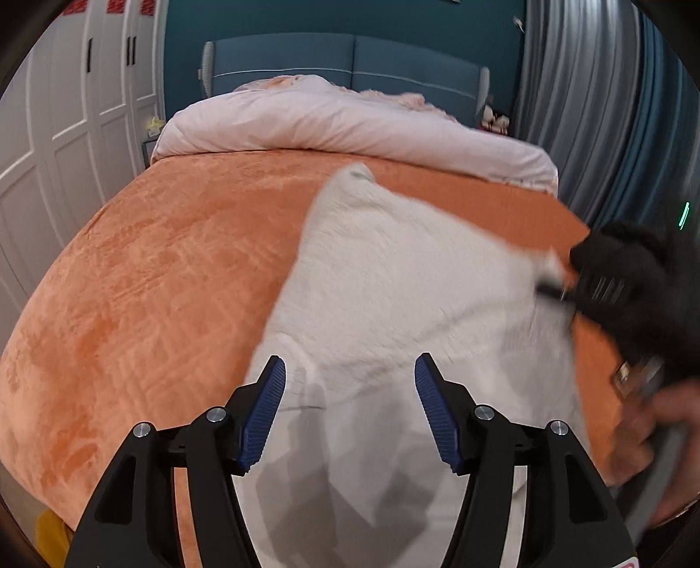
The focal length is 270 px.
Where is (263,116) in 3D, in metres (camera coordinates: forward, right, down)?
(0.754, -0.304, -0.617)

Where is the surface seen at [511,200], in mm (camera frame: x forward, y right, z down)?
(781, 551, -326)

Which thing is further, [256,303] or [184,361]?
[256,303]

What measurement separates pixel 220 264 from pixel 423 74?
1.852m

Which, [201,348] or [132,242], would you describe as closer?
[201,348]

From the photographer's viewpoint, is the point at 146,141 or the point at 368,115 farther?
the point at 146,141

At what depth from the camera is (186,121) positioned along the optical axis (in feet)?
2.424

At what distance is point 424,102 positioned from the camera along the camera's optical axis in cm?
126.5

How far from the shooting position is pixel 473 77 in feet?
4.399

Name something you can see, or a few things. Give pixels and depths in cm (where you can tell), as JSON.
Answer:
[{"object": "pale pink duvet", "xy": [350, 127], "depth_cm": 77.8}, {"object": "large white quilted garment", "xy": [394, 280]}, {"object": "orange bed cover", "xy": [153, 284], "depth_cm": 34.1}]

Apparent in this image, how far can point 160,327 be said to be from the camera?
11.48 inches

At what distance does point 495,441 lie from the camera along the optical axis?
0.061 m

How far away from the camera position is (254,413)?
0.079 meters

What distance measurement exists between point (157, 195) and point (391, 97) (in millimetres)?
1328

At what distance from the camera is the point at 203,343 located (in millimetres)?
288

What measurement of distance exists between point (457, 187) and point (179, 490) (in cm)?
92.2

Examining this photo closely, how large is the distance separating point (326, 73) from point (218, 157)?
1102 mm

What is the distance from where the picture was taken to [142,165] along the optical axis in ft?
4.272
